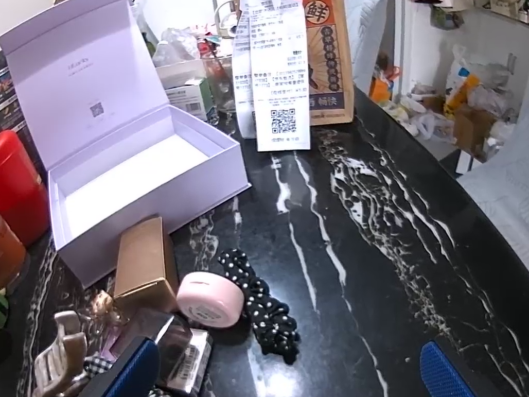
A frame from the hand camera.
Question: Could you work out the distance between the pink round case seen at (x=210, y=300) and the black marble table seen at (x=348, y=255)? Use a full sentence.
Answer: A straight line from the pink round case to the black marble table would be 5.2 inches long.

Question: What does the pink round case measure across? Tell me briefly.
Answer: The pink round case has a width of 1.9 inches.

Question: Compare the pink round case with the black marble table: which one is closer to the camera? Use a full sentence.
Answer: Comparing the pink round case and the black marble table, the smaller distance from the camera belongs to the pink round case.

